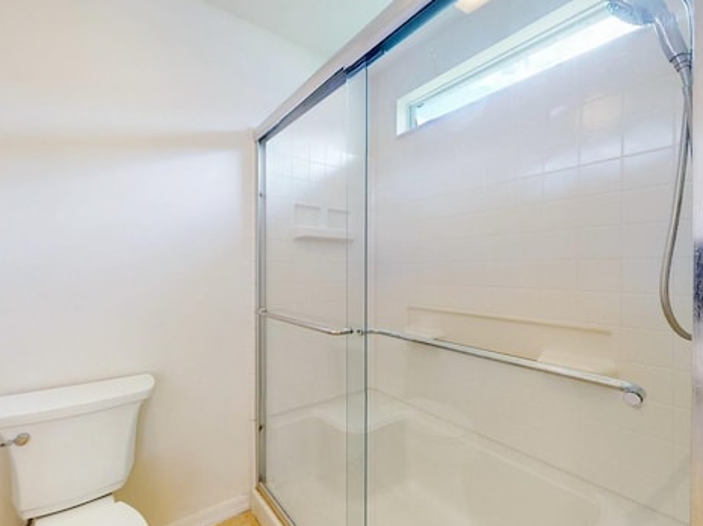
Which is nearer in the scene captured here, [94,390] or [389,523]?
[94,390]

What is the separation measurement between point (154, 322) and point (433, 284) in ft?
3.93

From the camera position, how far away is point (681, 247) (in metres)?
0.97

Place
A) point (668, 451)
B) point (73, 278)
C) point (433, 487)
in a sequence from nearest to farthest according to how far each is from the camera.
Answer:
point (668, 451) → point (73, 278) → point (433, 487)

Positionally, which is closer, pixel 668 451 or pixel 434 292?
pixel 668 451

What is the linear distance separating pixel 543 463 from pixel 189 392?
1351 millimetres

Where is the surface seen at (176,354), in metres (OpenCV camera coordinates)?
(-0.73, 0.38, 1.39)

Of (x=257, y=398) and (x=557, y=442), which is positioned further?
(x=257, y=398)

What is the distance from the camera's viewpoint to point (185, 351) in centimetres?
141

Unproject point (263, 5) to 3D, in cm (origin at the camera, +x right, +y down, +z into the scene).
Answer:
(-39, -110, 149)

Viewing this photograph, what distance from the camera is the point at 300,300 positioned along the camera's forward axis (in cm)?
154

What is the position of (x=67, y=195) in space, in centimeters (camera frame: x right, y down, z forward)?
(-101, -24, 117)

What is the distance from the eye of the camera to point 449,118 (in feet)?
5.18

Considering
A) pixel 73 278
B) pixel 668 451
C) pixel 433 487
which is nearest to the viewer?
pixel 668 451

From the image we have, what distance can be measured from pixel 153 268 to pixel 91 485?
0.75 m

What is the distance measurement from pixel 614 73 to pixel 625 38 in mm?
91

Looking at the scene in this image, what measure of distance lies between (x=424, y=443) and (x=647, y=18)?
5.17 ft

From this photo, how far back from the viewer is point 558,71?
3.99 ft

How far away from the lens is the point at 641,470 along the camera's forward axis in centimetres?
103

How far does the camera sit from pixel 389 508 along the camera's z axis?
4.67 feet

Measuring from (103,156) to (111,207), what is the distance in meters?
0.19

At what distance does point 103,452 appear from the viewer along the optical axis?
1.09 meters

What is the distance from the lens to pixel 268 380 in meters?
1.59
